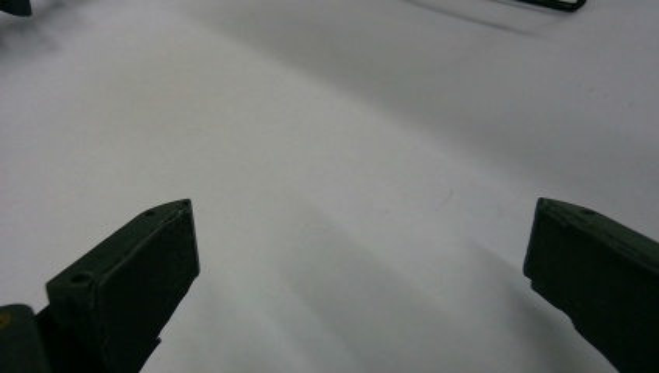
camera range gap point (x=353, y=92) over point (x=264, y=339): 6.3 centimeters.
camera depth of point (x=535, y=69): 16.0 centimeters.
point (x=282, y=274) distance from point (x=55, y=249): 11.9 centimeters.
